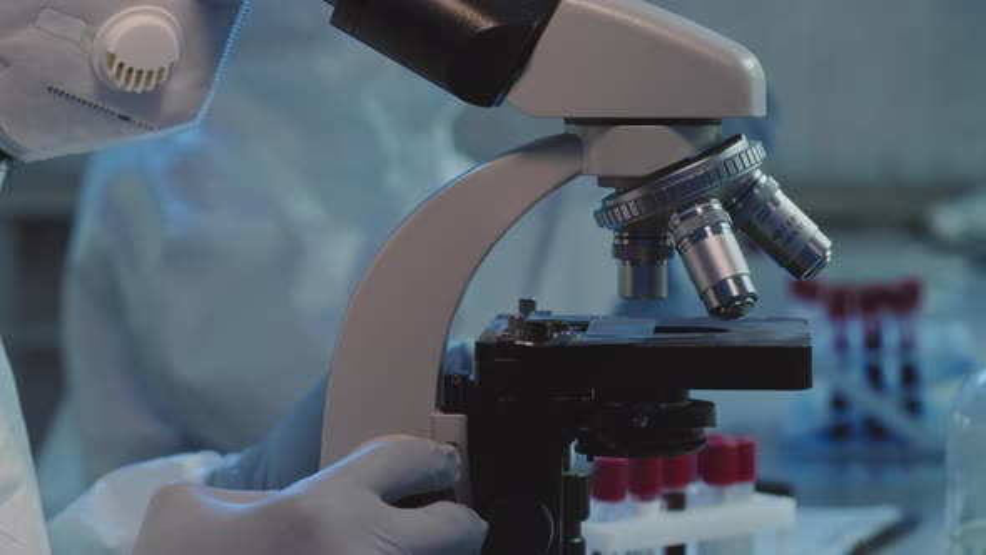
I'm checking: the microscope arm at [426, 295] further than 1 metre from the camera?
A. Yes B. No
B.
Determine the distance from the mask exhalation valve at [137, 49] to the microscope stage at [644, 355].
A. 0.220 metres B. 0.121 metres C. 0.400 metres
A.
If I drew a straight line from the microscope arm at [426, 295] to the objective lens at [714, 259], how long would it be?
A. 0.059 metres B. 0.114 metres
B.
